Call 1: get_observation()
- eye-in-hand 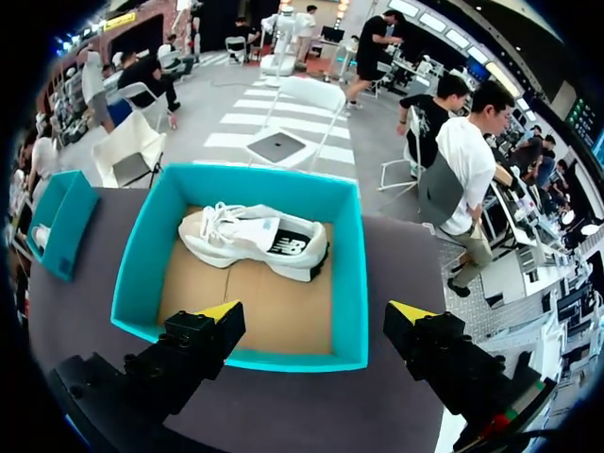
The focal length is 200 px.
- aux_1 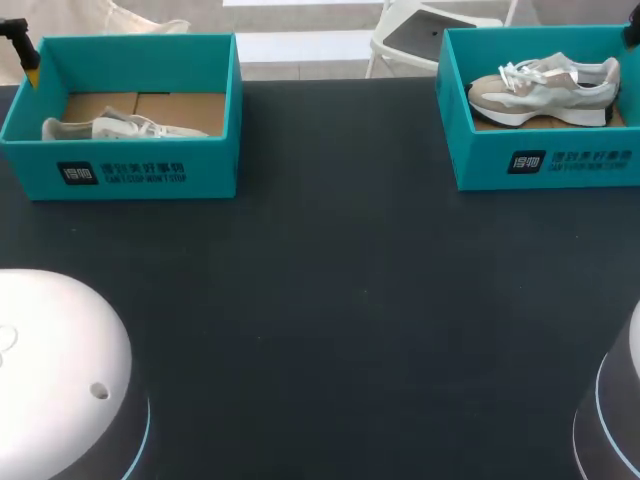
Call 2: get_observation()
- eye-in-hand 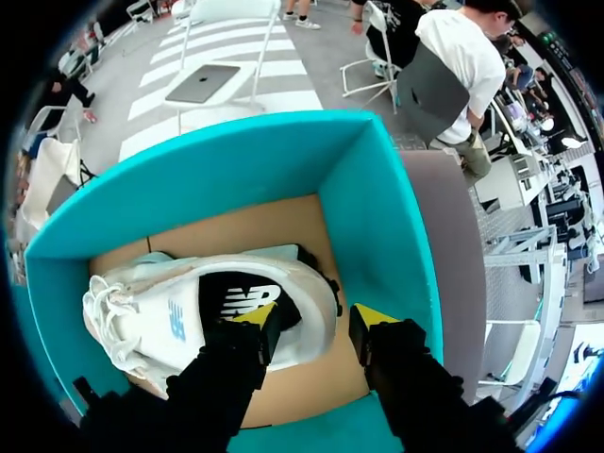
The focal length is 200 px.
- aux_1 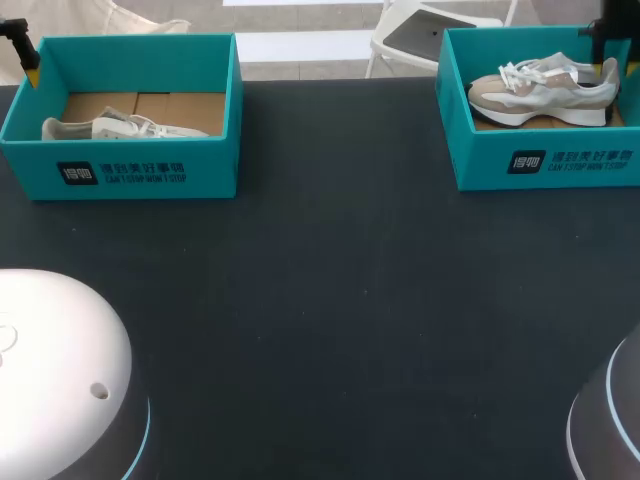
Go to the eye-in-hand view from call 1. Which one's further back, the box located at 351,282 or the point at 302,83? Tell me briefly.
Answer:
I'd go with the point at 302,83.
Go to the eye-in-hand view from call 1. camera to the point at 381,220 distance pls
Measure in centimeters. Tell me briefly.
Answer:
Approximately 50.9cm.
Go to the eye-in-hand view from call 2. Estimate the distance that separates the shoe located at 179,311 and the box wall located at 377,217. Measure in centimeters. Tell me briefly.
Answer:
Best guess: 13.6cm.
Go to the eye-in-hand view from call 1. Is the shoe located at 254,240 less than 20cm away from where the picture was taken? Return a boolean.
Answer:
False
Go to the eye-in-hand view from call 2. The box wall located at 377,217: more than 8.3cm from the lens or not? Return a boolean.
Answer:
True
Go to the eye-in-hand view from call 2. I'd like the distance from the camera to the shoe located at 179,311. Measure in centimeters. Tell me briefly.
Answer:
I'd say 9.2cm.
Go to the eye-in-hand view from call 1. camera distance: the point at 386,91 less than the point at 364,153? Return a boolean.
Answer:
False
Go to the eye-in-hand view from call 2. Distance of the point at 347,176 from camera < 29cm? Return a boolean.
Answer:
True
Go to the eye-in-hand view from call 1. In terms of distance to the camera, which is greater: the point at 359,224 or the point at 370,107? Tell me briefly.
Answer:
the point at 370,107
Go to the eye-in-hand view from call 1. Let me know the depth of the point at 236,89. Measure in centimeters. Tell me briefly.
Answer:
Looks like 230.7cm.
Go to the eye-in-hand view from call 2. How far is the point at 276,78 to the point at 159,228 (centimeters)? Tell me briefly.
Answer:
The distance is about 145.4cm.
